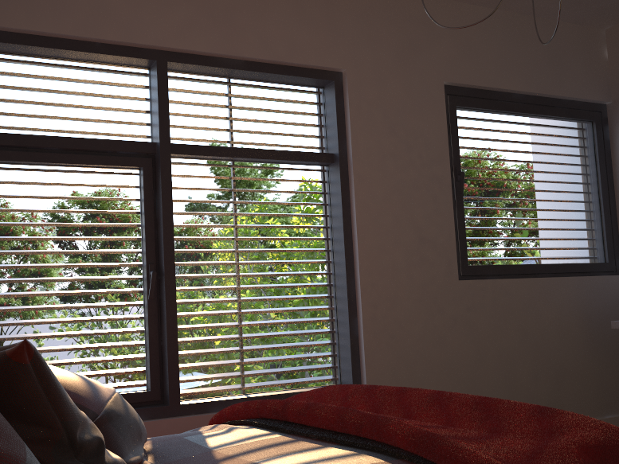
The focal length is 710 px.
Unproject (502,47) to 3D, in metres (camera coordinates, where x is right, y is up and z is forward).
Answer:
(1.31, 1.26, 4.92)

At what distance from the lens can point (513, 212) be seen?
16.0 ft

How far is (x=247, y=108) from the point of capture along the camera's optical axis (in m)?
4.12

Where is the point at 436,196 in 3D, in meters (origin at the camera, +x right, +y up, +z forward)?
(0.79, 0.22, 4.48)

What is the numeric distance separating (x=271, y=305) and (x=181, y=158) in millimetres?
972

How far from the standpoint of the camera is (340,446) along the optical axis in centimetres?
185

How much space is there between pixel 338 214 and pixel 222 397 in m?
1.27

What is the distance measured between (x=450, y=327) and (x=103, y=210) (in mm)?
2210

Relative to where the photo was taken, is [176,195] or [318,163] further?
[318,163]

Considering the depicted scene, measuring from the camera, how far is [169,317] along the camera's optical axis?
11.8 feet

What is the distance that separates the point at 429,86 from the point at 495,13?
837 millimetres

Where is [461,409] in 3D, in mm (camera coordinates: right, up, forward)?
(425, -498, 1983)

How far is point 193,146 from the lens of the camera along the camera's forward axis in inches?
152

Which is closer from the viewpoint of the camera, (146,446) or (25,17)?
(146,446)

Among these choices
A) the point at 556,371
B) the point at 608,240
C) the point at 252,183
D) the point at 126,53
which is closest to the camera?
the point at 126,53

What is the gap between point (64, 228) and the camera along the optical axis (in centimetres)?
354

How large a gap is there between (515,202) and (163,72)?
2543 millimetres

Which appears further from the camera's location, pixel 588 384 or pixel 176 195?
pixel 588 384

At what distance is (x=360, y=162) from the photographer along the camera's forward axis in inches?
167

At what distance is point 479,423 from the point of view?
6.16ft

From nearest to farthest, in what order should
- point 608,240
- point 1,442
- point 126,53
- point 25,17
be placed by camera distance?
point 1,442 → point 25,17 → point 126,53 → point 608,240

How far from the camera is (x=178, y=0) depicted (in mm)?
3813

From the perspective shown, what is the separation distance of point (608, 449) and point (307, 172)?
2.92 m
